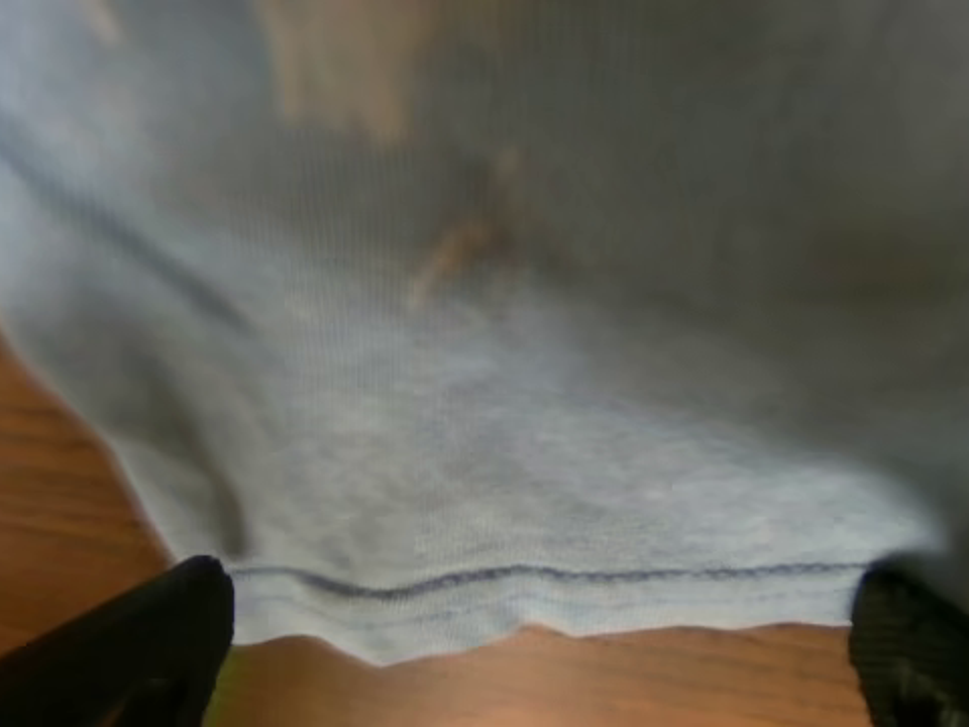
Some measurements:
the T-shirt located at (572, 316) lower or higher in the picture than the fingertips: higher
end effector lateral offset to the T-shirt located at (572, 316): right: 0.4cm
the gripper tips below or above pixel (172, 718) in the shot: above
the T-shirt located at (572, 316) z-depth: 7.6cm
